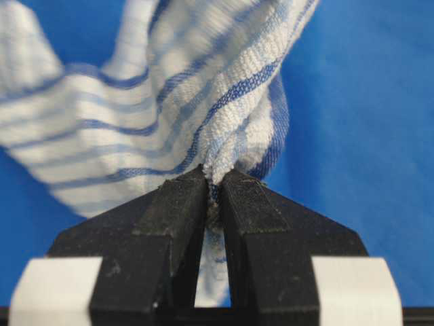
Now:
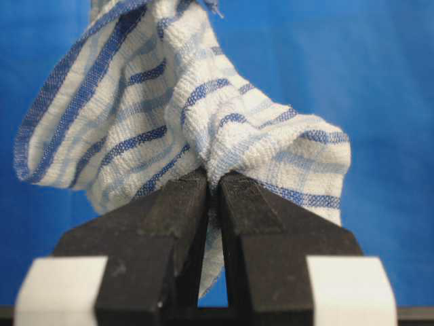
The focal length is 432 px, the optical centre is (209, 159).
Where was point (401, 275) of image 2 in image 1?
[417, 167]
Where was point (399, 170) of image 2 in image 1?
out of view
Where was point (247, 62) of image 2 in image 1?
out of view
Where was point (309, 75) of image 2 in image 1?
out of view
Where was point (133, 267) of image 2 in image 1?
on the gripper
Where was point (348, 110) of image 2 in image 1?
out of view
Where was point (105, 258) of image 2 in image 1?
on the gripper
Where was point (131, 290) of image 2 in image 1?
on the gripper
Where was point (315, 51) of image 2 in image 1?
out of view
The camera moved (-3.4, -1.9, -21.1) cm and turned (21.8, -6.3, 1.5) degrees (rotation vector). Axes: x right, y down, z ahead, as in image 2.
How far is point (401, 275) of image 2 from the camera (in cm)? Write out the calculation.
In image 1: (417, 167)
Lens distortion: small
Without the rotation = (417, 167) rotated by (-21.8, 6.3, -1.5) degrees = (503, 341)
Shift in x = 503 − 401 = 102 px
Pixels from centre = 503 − 209 = 294 px
Depth = (focal length × move right − pixels from centre × move ahead) / shift = (432 × (-3.4) − 294 × (-21.1)) / 102 = (-1468.8 − (-6203.4)) / 102 = 4734.6 / 102 = 46.4 cm
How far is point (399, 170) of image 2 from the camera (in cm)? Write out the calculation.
In image 1: out of view, so can't triangulate
Depth by eye ≈ 51.8 cm
